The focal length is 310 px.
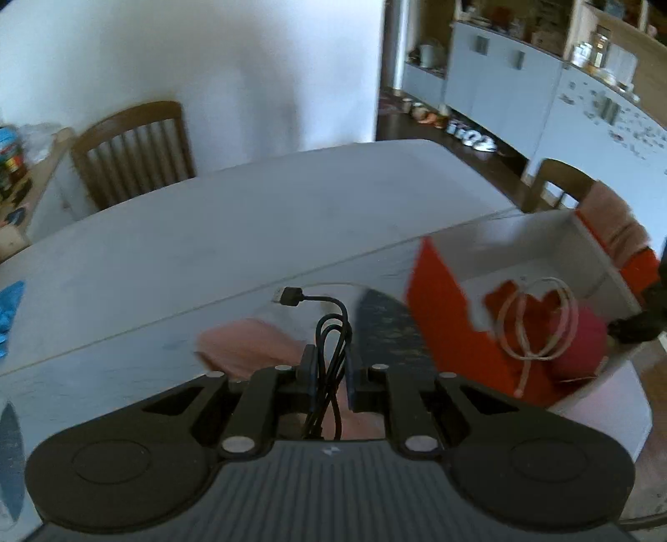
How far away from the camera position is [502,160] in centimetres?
210.5

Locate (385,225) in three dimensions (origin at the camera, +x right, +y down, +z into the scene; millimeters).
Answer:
(86, -80, 473)

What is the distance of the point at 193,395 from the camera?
0.274 feet

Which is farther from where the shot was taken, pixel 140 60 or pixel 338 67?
pixel 338 67

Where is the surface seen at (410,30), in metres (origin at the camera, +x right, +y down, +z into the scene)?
(0.786, -2.401, 2.254)

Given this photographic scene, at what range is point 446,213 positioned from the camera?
0.498 m

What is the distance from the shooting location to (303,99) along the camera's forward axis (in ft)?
3.822

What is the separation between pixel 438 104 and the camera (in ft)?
7.949

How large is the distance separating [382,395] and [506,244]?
1.252 ft

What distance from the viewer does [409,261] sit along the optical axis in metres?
0.430

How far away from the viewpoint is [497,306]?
0.365m

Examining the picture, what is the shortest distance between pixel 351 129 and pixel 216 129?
0.628 m

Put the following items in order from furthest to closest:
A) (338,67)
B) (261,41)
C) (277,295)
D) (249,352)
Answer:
1. (338,67)
2. (261,41)
3. (277,295)
4. (249,352)

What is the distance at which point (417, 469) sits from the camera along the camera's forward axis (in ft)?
0.169

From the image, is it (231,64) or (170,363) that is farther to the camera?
(231,64)

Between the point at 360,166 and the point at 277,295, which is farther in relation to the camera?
the point at 360,166

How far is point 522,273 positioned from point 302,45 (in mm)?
1135

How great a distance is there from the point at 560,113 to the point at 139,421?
7.471 ft

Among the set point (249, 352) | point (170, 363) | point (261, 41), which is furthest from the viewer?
point (261, 41)

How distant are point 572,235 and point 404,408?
466 mm

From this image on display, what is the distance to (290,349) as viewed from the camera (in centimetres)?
28.8

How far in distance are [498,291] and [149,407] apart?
0.416 meters

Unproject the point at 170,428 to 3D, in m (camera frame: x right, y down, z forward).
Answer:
(-0.038, 0.036, 0.061)
